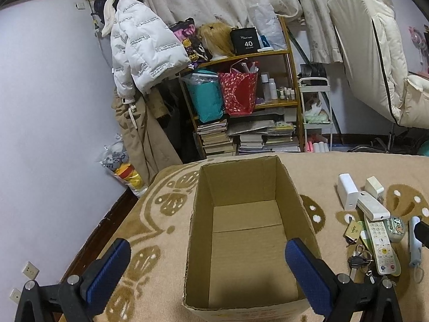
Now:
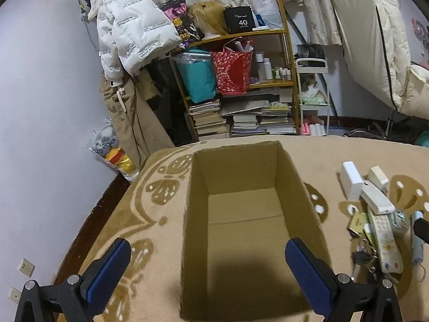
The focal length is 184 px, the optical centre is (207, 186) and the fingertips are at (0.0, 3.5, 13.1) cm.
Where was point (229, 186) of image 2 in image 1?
[233, 199]
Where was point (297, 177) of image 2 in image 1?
[293, 188]
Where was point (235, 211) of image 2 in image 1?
[238, 221]
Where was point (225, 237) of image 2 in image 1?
[228, 244]
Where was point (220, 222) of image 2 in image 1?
[224, 231]
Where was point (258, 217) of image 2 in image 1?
[259, 226]
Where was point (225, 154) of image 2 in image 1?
[229, 169]
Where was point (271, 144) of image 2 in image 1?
[270, 158]
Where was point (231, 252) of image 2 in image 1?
[233, 257]
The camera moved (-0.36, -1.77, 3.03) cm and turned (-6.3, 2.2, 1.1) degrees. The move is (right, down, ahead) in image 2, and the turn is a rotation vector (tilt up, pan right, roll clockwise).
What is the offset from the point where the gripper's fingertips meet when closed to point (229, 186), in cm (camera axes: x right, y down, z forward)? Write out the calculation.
Same point in image 1: (233, 199)
Lens distortion: small
Corrected for the turn = (233, 199) rotated by (6.3, -2.2, -1.1) degrees = (226, 178)
Disparity in y = 178 − 186 = -8 px, too small to triangulate
Depth ≈ 34.6 cm
Right of the camera = (x − centre x) × depth ÷ focal length = (229 − 207) × 34.6 ÷ 184 = 4.1 cm
Down from the camera = (y − centre y) × depth ÷ focal length = (186 − 186) × 34.6 ÷ 184 = 0.0 cm
From the fingertips = (right, down, depth) − fingertips = (4.1, 0.0, 34.6) − (0.0, 3.5, 13.1) = (4.1, -3.5, 21.5) cm
If I closed now, would that point be between the fingertips? no
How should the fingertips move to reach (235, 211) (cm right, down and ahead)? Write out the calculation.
Same point in image 1: (238, 221)
Lens distortion: small
Corrected for the turn = (238, 221) rotated by (6.3, -2.2, -1.1) degrees = (231, 200)
Disparity in y = 200 − 211 = -11 px
Pixels from centre = 200 − 186 = 14 px
Depth = (focal length × move down − pixels from centre × move ahead) ÷ disparity = (184 × (-1.77) − 14 × 3.03) ÷ (-11) = (-325.68 − 42.42) ÷ (-11) = -368.1 ÷ (-11) = 33.5 cm
Right of the camera = (x − centre x) × depth ÷ focal length = (235 − 207) × 33.5 ÷ 184 = 5.1 cm
Down from the camera = (y − centre y) × depth ÷ focal length = (211 − 186) × 33.5 ÷ 184 = 4.6 cm
From the fingertips = (right, down, depth) − fingertips = (5.1, 4.6, 33.5) − (0.0, 3.5, 13.1) = (5.1, 1.1, 20.4) cm
If I closed now, would that point be between the fingertips? no
